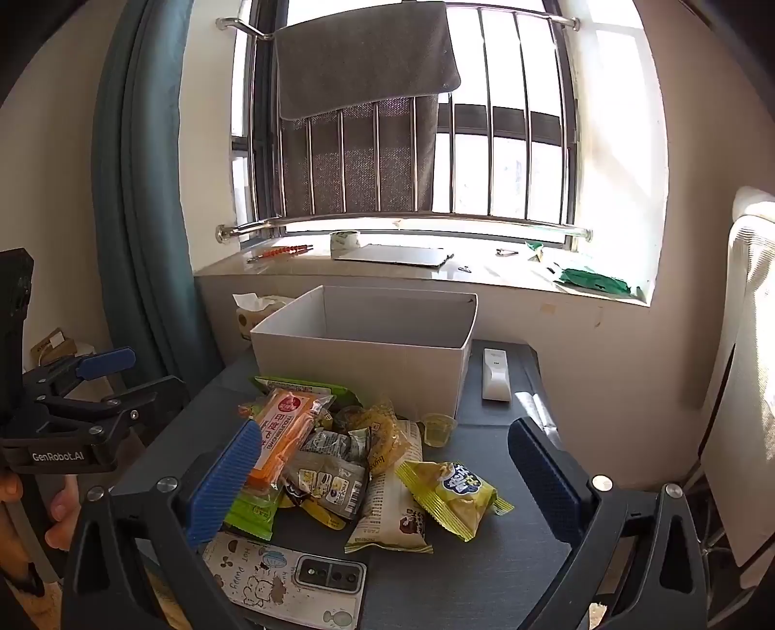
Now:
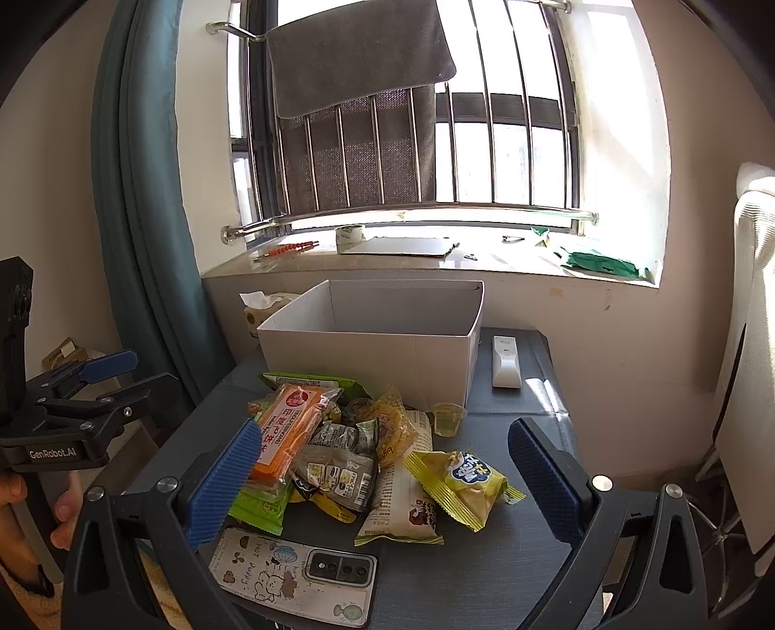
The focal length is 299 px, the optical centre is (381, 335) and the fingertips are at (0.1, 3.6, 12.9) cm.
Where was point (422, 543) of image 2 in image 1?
[412, 551]
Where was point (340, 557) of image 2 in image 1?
[330, 563]
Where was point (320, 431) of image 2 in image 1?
[312, 437]
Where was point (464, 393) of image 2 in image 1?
[454, 405]
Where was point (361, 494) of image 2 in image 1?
[352, 501]
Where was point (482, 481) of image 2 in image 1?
[472, 492]
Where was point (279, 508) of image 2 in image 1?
[269, 513]
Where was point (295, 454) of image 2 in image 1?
[287, 460]
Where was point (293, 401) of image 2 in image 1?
[285, 406]
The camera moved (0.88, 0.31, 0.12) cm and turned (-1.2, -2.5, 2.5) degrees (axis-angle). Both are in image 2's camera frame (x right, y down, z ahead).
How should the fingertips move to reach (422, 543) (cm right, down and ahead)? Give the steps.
Match in image 1: (412, 551)
Lens distortion: large, but it mostly cancels out here
With the camera's turn undone = (412, 551) rotated by (1.2, 2.5, -2.5) degrees = (434, 541)
Shift in x = 434 - 422 = 12 px
Pixels from centre = 434 - 381 = 53 px
Depth = (focal length * move right - pixels from centre * move ahead) / shift = (299 * 0.88 - 53 * 0.12) / 12 = (263.12 - 6.36) / 12 = 256.76 / 12 = 21.4 cm
Right of the camera ≈ 3.6 cm
Down from the camera ≈ 18.2 cm
Offset = (right, down, depth) - fingertips = (3.6, 18.2, 21.4) - (0.1, 3.6, 12.9) = (3.5, 14.6, 8.5) cm
If I closed now, would that point be between the fingertips? no
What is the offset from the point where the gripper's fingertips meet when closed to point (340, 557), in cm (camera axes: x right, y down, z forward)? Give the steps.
Match in image 1: (330, 563)
Lens distortion: too large to triangulate
Depth by eye ≈ 21.4 cm
Right of the camera ≈ -3.8 cm
Down from the camera ≈ 20.1 cm
Offset = (right, down, depth) - fingertips = (-3.8, 20.1, 21.4) - (0.1, 3.6, 12.9) = (-3.9, 16.5, 8.5) cm
If I closed now, would that point be between the fingertips? no
